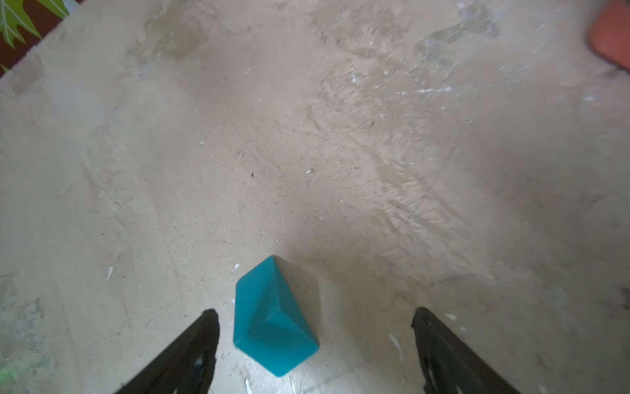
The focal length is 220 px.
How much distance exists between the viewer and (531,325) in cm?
11.2

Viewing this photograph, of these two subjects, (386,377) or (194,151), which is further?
(194,151)

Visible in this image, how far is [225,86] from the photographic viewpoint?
7.35 inches

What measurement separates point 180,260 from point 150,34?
0.21 metres

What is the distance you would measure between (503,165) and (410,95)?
70 mm

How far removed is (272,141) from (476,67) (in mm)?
147

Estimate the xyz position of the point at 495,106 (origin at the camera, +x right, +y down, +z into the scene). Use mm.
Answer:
(114, -53, 140)

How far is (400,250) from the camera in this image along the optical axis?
0.431 feet

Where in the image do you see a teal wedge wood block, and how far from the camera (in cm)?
(272,317), 11.0 cm

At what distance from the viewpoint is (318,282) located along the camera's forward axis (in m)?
0.14

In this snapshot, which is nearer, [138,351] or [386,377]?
[386,377]

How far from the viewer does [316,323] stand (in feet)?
0.43

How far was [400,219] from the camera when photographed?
0.444 feet

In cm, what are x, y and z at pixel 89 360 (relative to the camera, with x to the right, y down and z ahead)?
(-15.6, 10.7, 15.4)

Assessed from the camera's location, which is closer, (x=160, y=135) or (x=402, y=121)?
(x=402, y=121)

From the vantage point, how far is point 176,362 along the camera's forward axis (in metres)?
0.07

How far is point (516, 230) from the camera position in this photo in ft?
0.40

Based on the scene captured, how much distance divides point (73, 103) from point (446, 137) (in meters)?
0.34
